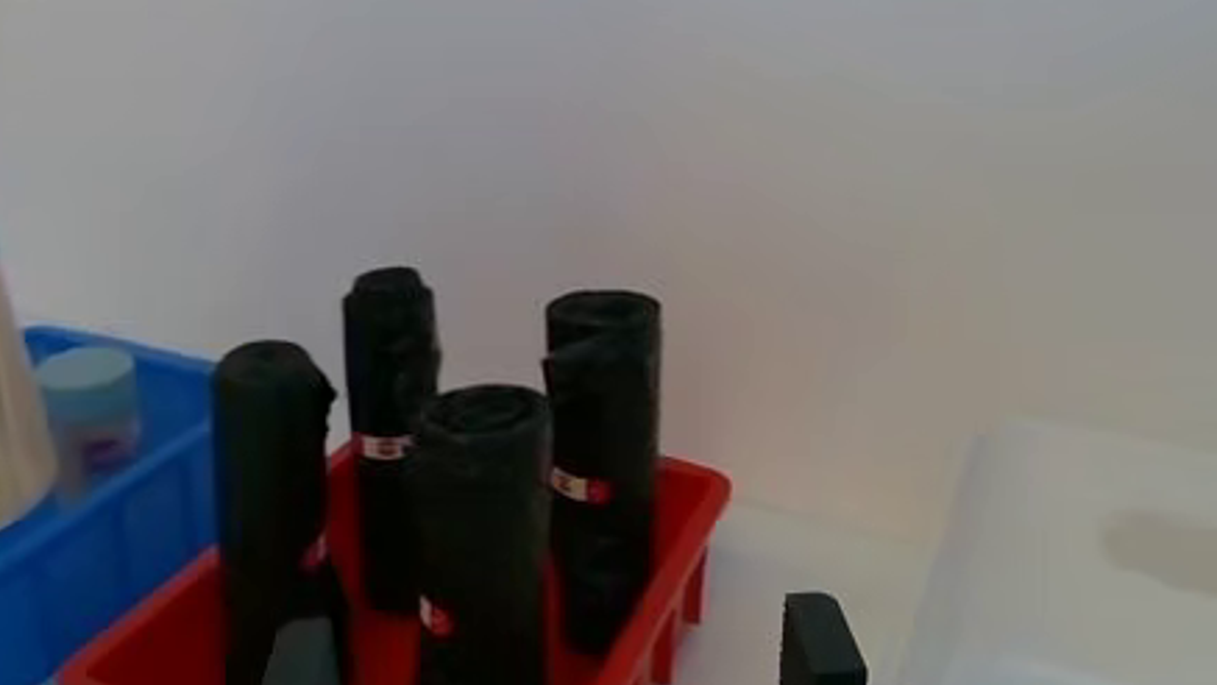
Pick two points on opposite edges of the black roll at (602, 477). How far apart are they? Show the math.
True size: about 15.8 cm
Endpoints: (602, 290), (602, 652)
Apparent size = 652 - 290 = 362 px
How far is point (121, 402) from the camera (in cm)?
55.4
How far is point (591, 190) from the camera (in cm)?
58.9
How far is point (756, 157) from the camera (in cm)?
54.5
